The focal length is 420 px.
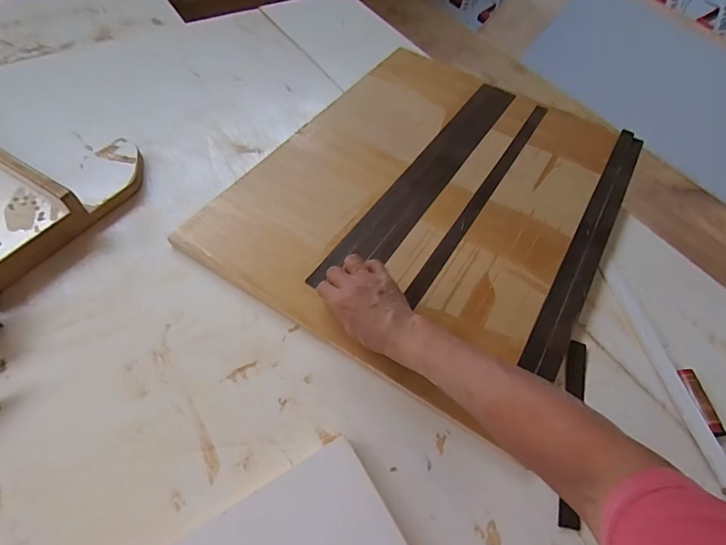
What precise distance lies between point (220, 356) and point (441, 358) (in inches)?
10.50

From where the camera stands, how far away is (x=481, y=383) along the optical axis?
35.7 cm

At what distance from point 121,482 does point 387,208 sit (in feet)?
1.508

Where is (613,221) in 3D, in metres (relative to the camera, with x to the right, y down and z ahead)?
(0.385, -0.078, 0.643)

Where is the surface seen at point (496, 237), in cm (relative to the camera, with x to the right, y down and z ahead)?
(19.6, -5.1, 61.3)

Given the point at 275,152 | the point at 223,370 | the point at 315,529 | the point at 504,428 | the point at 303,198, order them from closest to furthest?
the point at 504,428, the point at 315,529, the point at 223,370, the point at 303,198, the point at 275,152

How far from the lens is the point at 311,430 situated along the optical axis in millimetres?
457

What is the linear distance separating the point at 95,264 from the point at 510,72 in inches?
73.42

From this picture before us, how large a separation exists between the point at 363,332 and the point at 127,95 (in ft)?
2.158

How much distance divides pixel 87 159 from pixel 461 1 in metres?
2.255

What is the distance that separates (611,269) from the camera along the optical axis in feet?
2.014

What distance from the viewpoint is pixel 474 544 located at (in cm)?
41.0

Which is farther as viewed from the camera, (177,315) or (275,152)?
(275,152)

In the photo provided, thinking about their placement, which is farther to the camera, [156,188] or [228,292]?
[156,188]

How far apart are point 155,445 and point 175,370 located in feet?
0.268

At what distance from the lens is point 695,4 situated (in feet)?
5.313

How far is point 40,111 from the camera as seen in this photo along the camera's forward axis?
70.0 centimetres

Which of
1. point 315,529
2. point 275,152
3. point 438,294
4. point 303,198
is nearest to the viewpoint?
point 315,529

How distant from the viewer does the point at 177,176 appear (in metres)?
0.649

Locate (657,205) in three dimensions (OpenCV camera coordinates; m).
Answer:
(1.088, -0.249, 1.547)

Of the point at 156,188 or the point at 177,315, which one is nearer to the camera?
the point at 177,315

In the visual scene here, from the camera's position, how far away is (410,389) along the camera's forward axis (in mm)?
481

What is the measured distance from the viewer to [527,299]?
55.6 centimetres
